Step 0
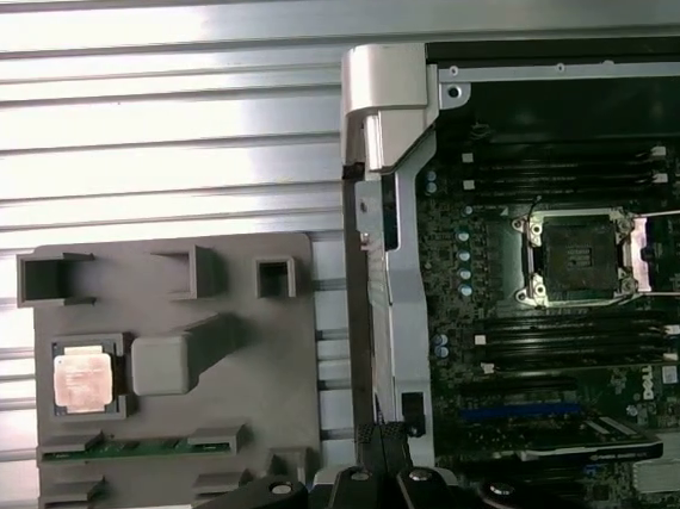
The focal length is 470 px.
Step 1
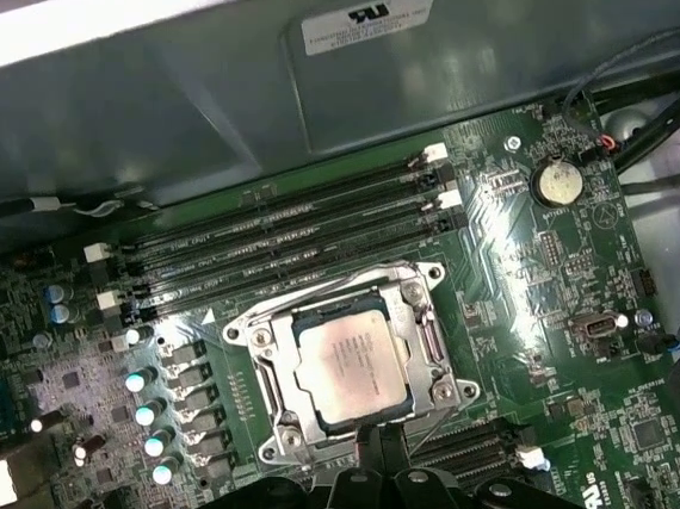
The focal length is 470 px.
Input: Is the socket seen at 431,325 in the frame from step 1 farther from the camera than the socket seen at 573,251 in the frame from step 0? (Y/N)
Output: N
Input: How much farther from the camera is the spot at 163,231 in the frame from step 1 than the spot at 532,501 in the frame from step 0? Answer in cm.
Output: 11.1
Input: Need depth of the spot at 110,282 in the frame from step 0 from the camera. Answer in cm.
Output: 37.4
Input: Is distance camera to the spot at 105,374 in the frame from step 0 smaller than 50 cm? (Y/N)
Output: Y
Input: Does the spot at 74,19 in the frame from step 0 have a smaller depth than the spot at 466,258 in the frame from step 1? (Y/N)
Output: N
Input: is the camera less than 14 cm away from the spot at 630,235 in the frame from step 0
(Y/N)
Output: N
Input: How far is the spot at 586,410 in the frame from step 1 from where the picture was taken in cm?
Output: 21.3
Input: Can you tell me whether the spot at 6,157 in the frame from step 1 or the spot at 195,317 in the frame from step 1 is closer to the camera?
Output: spot at 6,157 in the frame from step 1
